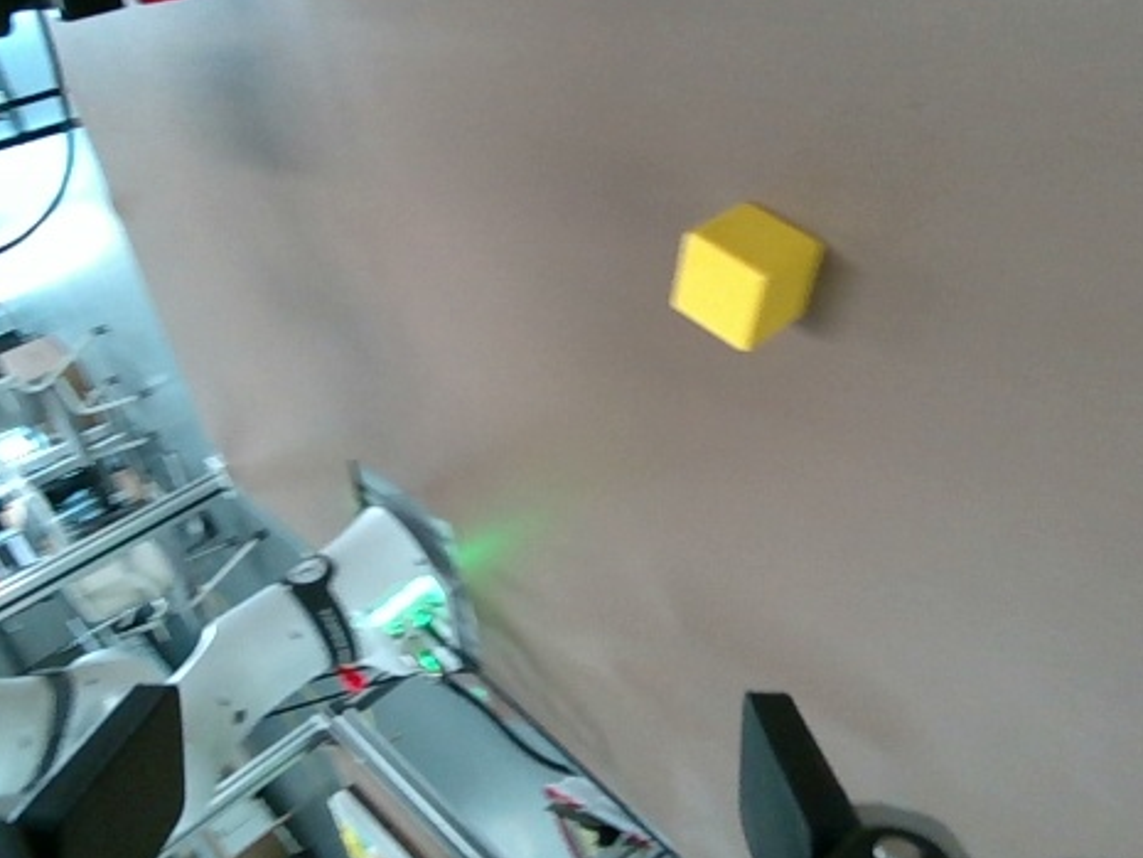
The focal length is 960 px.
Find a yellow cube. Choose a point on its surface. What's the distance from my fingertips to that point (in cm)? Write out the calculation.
Where the fingertips would meet: pixel (472, 712), depth ≈ 16.4 cm
Yellow cube: pixel (743, 264), depth ≈ 45.9 cm
Ahead = object depth − fingertip depth = 45.9 − 16.4 = 29.5 cm
Right of the fingertips ≈ 11.1 cm
Down from the fingertips ≈ -10.9 cm
Straight-line distance = √(ahead² + right² + down²) = √(29.5² + 11.1² + (-10.9)²) = 33.4 cm
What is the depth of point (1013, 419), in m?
0.436
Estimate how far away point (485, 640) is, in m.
1.050
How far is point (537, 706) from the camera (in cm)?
102.0
